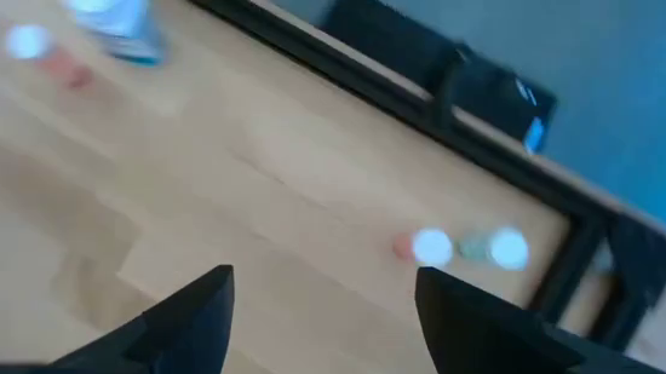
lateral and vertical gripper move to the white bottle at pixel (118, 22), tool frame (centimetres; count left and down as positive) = (13.6, -9.0)
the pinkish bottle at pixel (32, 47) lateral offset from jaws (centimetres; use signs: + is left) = 20.2
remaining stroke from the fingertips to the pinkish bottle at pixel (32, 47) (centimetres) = 21.7
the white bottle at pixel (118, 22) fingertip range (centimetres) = 27.3
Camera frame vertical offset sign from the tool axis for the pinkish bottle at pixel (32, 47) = up
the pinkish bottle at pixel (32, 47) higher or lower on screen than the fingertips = higher
